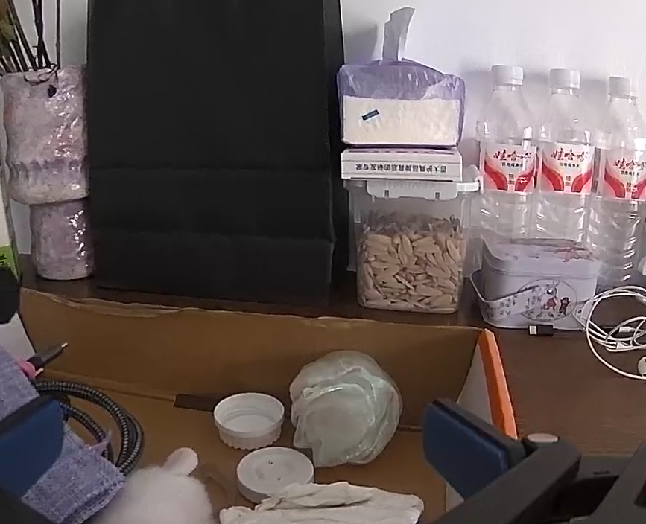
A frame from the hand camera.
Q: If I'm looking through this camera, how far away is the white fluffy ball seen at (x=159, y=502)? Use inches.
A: Roughly 8 in.
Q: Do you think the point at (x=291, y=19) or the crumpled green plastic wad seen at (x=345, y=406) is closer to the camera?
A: The crumpled green plastic wad seen at (x=345, y=406) is in front.
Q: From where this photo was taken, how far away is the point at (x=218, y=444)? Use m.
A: The depth is 0.31 m.
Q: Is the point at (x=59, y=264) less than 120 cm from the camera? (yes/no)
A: yes
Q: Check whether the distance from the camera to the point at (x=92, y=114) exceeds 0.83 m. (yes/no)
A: no
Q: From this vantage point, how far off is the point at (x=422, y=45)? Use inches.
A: That's 21 in.
